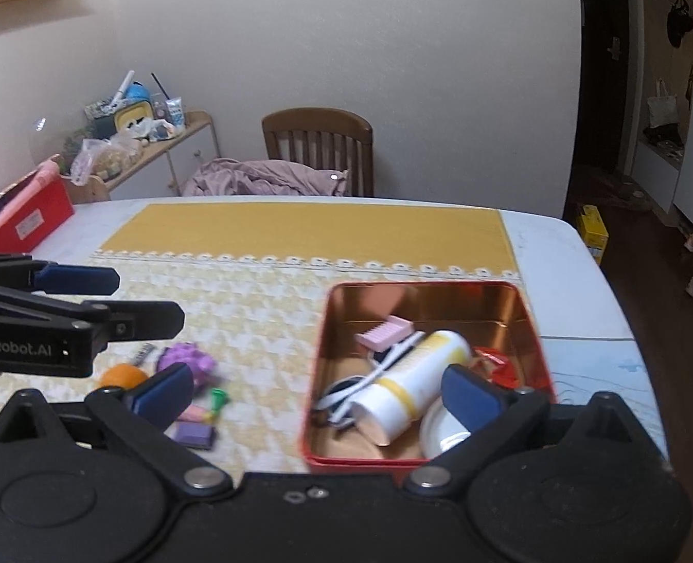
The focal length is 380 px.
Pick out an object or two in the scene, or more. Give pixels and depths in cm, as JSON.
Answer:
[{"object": "red tin", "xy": [321, 338], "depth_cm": 31.6}]

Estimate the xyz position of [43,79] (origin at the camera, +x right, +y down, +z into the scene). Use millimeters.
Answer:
(-902, -617, 760)

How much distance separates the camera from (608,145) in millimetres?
2341

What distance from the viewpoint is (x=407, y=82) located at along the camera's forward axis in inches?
43.07

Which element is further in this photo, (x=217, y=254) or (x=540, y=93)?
(x=540, y=93)

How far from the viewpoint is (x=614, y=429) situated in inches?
2.75

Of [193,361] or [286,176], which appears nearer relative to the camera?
[193,361]

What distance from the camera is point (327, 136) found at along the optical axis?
3.897 feet

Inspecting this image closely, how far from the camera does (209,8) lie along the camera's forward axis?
100.1cm

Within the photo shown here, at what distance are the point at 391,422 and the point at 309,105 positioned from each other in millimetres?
1174

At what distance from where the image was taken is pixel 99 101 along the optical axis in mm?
1030

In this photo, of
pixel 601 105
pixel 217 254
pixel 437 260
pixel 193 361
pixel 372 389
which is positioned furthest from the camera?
pixel 601 105

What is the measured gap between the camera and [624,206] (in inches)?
80.94

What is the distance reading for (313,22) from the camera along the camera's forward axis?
3.314 feet

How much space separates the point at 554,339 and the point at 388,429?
227mm

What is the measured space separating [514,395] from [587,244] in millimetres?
1570

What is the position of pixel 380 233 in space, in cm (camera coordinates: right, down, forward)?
(4.9, -6.9, 54.7)

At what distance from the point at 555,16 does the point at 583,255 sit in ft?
3.01
